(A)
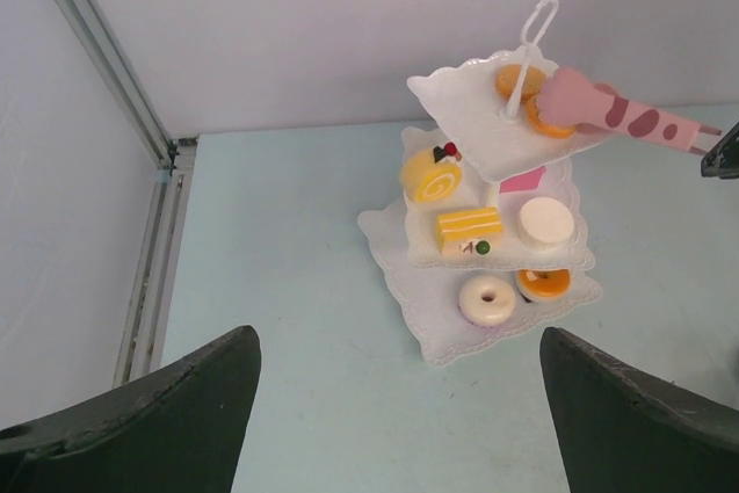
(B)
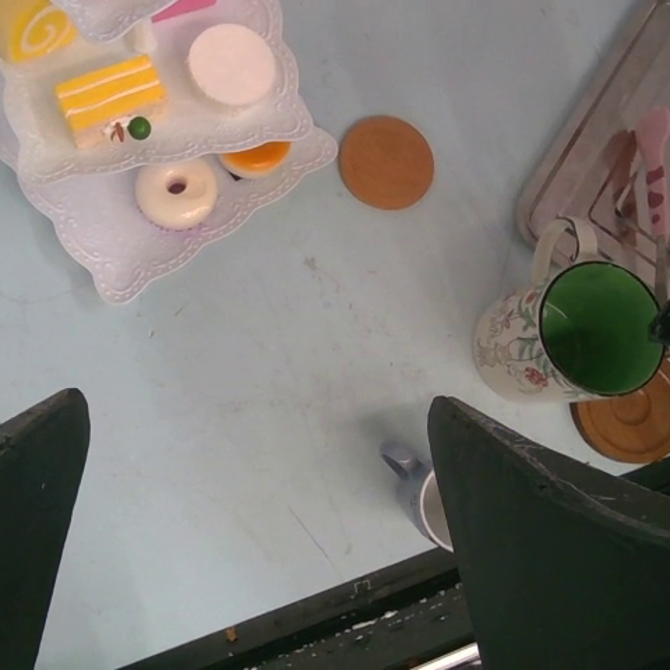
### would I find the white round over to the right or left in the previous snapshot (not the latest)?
right

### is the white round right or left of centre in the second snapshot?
left

